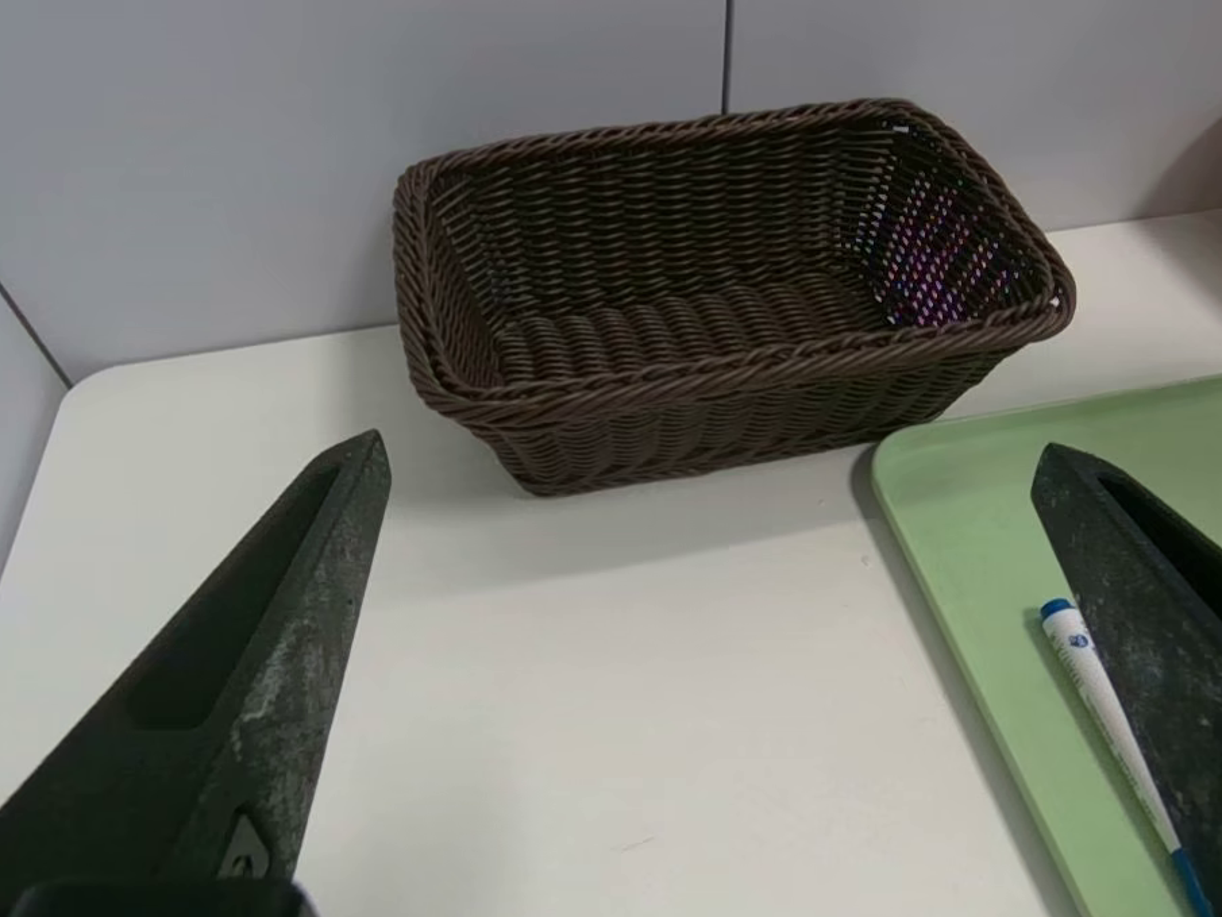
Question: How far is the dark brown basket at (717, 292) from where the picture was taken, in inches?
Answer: Around 20.9 inches

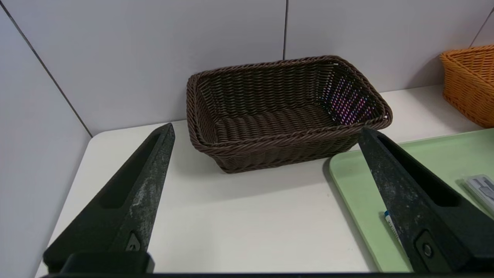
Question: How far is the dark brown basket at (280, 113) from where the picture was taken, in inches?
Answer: Around 20.0 inches

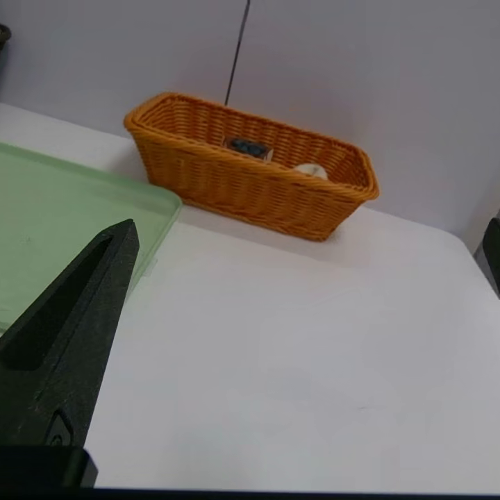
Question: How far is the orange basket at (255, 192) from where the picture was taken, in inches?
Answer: Around 19.8 inches

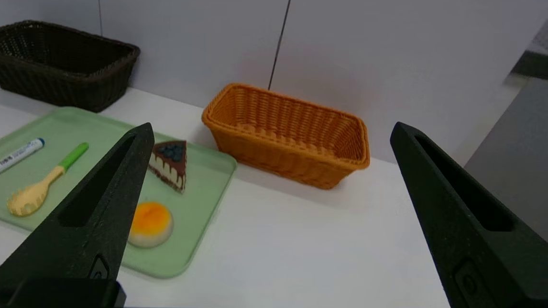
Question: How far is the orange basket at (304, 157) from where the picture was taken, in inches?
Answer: Around 19.4 inches

